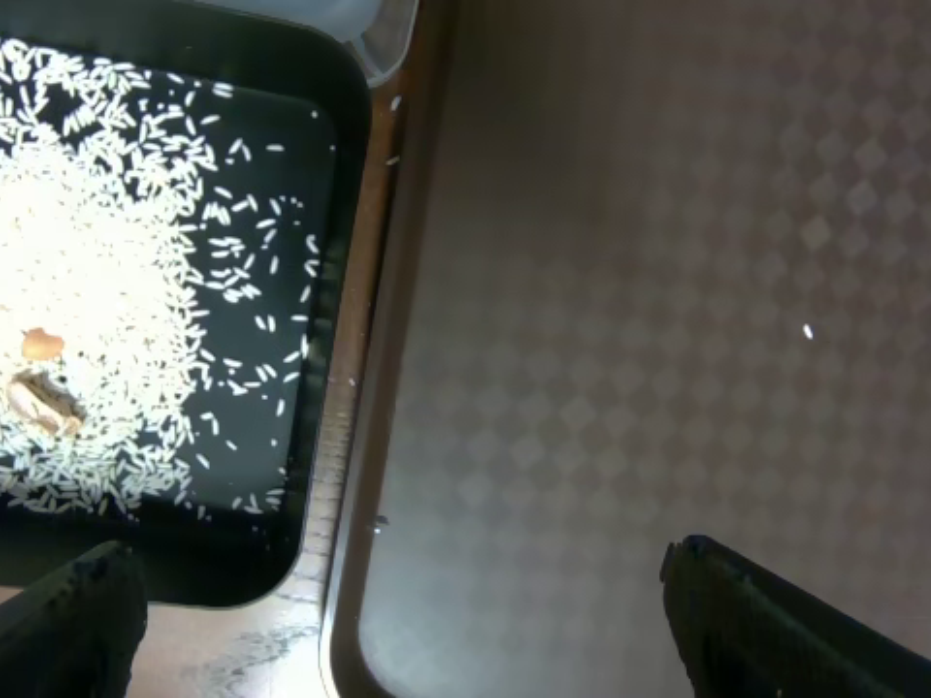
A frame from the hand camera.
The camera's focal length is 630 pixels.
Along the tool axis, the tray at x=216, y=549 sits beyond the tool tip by 11 cm.
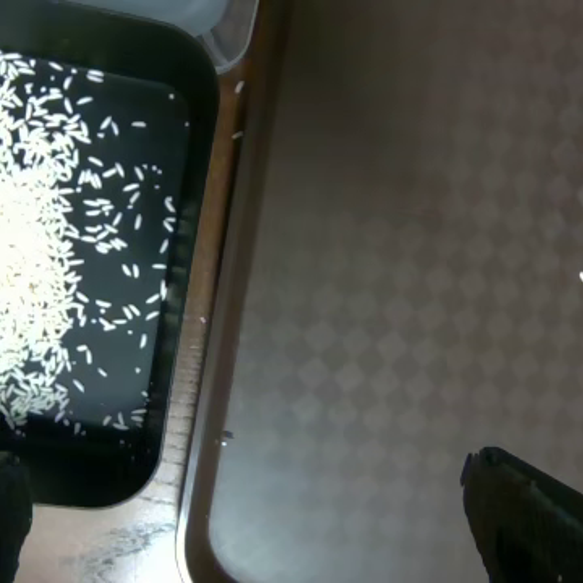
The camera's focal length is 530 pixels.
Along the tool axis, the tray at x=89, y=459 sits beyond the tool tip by 11 cm.
